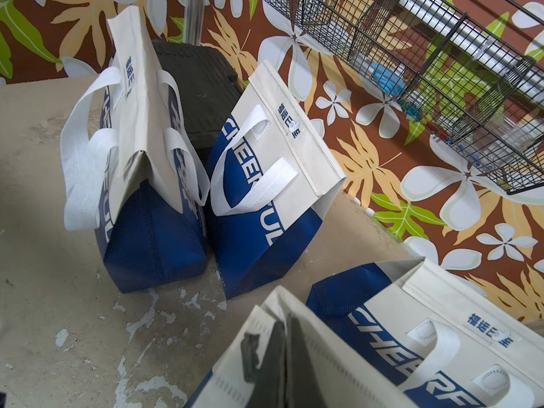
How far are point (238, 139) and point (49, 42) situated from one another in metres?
0.537

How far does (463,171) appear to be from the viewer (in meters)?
0.482

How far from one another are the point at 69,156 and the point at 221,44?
2.009 feet

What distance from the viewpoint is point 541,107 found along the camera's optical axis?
0.355 metres

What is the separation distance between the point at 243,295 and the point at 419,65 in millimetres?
531

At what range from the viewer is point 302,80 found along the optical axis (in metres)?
0.605

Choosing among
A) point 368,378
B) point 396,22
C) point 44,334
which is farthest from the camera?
point 396,22

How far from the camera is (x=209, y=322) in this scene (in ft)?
1.145

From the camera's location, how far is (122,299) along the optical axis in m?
0.329

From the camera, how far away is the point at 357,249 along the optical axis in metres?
0.537

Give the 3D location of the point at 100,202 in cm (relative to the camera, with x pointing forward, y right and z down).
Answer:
(21.1, -15.2, -0.1)

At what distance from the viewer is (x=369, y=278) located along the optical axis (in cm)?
29.2

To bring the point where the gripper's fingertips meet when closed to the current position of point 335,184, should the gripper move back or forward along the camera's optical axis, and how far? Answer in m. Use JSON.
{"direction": "forward", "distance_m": 0.113}

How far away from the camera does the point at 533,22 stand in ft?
1.102

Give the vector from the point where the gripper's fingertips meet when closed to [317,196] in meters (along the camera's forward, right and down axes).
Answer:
(0.125, 0.039, -0.057)

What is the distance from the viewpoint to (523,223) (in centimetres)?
46.0

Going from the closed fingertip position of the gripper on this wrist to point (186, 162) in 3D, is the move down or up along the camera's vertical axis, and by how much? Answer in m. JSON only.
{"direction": "up", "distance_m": 0.091}

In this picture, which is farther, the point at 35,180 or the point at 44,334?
the point at 35,180

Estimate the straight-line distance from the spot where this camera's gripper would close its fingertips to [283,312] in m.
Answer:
0.009

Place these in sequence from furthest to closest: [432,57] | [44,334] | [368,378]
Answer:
[432,57] > [44,334] > [368,378]

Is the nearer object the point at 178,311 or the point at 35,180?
the point at 178,311

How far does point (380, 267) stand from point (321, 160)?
0.473 ft

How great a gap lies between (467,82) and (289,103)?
39.1cm

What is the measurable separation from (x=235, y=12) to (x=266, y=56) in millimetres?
137

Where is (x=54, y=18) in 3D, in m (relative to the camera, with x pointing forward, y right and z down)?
(0.489, -0.442, -0.354)

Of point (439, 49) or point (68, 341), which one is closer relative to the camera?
point (68, 341)

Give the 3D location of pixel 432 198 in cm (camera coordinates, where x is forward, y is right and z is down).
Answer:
(54.4, 39.8, -1.3)
